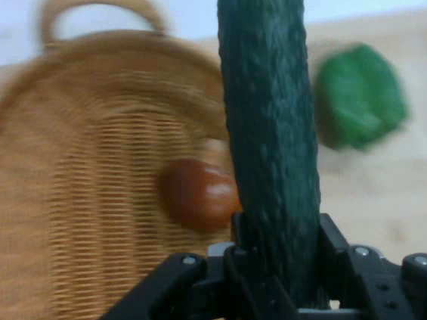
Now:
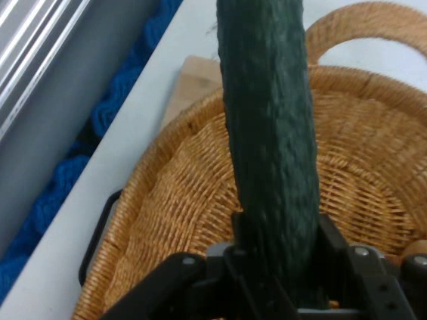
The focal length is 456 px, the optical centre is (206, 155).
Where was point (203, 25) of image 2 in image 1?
out of view
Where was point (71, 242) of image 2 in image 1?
out of view
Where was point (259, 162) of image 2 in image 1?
moved
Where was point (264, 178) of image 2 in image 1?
moved
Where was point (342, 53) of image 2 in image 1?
[113, 18]
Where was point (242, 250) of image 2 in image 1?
on the gripper
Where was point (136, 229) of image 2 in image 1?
out of view
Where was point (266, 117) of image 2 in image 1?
moved
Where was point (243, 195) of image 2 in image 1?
on the gripper
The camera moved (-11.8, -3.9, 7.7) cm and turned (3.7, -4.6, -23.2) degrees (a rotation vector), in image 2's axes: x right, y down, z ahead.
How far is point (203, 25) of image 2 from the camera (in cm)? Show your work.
In image 1: out of view, so can't triangulate
Depth by eye ≈ 41.3 cm
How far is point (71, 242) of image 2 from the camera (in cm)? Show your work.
In image 1: out of view, so can't triangulate
Depth by eye ≈ 36.8 cm
